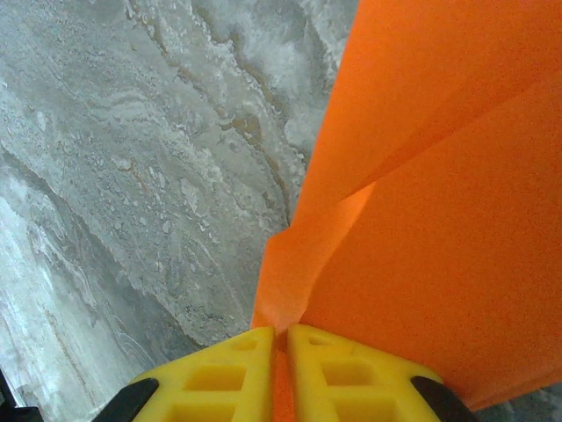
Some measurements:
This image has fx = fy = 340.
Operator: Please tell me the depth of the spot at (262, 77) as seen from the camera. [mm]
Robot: Looks like 82 millimeters.
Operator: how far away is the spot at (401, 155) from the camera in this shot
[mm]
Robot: Maybe 63 millimeters.
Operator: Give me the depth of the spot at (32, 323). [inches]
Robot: The camera is 12 inches from the spot at (32, 323).
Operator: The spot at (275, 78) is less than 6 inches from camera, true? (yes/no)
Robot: yes
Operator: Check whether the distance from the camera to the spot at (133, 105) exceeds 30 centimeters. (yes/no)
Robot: no
